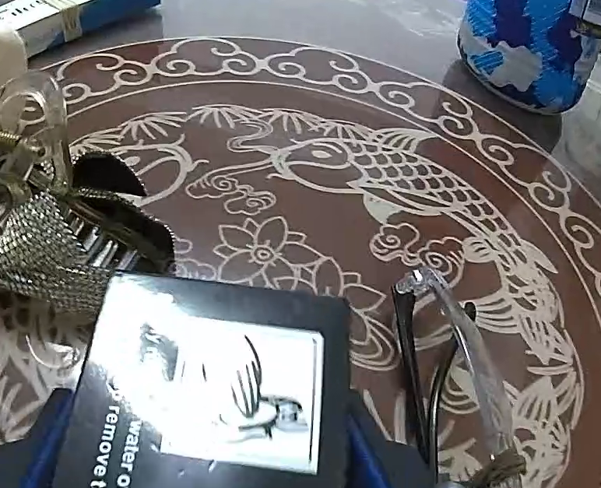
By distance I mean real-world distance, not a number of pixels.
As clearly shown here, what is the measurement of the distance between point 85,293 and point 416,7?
37.9cm

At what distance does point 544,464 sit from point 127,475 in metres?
0.146

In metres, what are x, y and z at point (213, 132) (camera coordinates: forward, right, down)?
(0.225, -0.041, -0.055)

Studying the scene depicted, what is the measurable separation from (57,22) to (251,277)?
0.217 meters

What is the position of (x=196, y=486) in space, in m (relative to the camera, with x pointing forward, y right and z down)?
(0.085, -0.019, 0.049)

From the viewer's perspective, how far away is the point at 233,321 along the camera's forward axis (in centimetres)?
11.3

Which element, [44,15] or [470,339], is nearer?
[470,339]

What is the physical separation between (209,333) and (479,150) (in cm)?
20.0

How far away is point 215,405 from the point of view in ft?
0.321

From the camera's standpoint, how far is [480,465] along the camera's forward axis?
0.142 m

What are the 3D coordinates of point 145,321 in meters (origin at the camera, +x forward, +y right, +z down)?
(0.107, -0.037, 0.019)

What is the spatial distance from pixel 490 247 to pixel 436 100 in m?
0.115

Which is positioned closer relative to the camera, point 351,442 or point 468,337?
point 351,442

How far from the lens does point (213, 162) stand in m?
0.211

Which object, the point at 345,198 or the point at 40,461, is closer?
the point at 40,461

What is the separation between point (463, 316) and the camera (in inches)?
6.79

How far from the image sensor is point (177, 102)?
238 mm

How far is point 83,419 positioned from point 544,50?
0.298 meters

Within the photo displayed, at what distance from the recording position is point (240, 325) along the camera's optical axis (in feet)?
0.368

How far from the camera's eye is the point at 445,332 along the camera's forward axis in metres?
0.171

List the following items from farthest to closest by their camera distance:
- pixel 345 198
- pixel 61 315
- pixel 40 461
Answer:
pixel 345 198
pixel 61 315
pixel 40 461

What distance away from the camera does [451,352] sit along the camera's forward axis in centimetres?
16.4

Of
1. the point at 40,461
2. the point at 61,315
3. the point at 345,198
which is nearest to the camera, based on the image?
the point at 40,461
